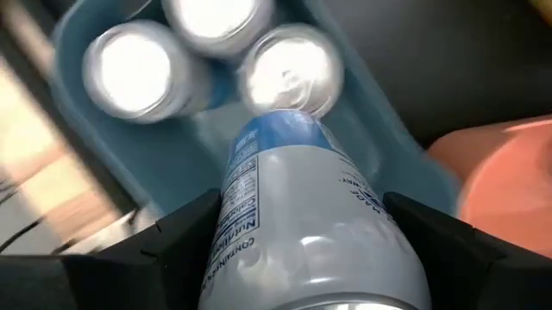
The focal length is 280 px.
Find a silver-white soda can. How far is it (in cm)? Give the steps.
Position in the image: (221, 25)
Edges: (174, 29), (268, 29)
Size in pixels = 268 - 174 = 94 px
Real size ≈ 5.2 cm
Depth = focal length · real size / size in pixels = 280 · 5.2 / 94 = 15.5 cm
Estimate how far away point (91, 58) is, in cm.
15.7
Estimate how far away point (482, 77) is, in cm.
27.5
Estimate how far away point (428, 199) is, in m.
0.205
